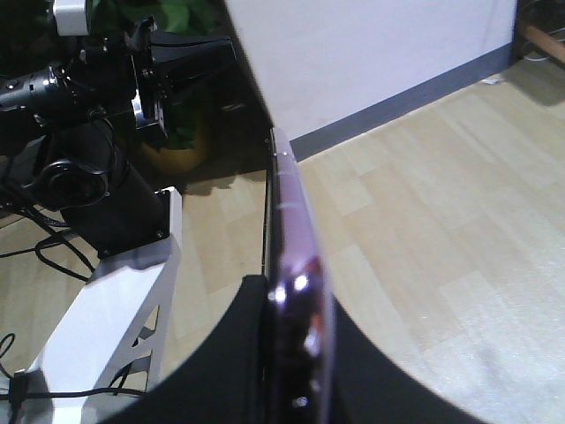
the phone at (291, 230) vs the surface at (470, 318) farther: the surface at (470, 318)
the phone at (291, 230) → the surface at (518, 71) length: 1.87 m
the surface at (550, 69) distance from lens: 1.64 m
